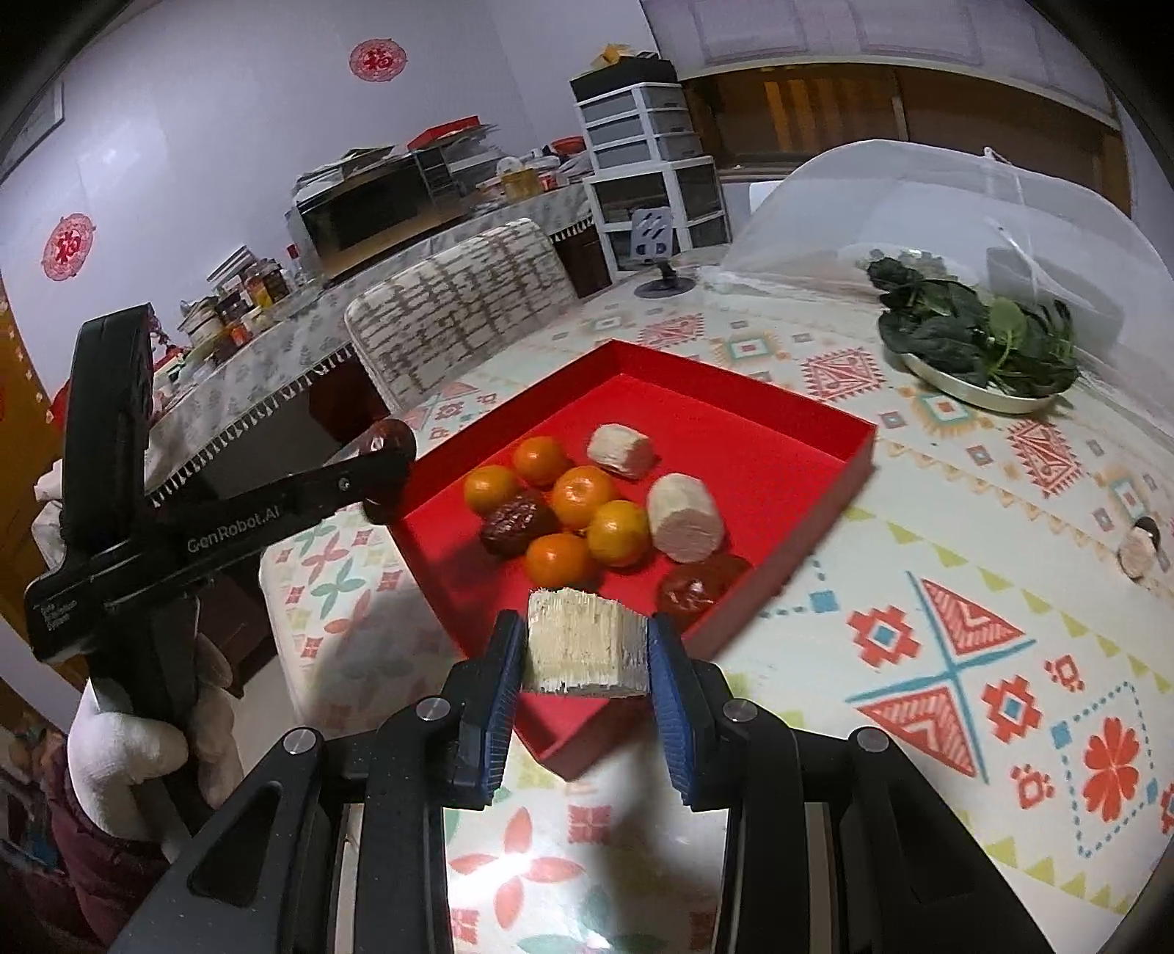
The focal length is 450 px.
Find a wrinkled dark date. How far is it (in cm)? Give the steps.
Pixel: (517, 521)
Opposite edges: (485, 547), (548, 505)
Apparent size = √((548 - 485)² + (547 - 505)²) = 76 px
Real size ≈ 4.2 cm
Depth = focal length × real size / apparent size = 450 × 4.2 / 76 = 24.9 cm
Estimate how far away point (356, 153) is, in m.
0.925
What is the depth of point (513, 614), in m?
0.113
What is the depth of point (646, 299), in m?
0.520
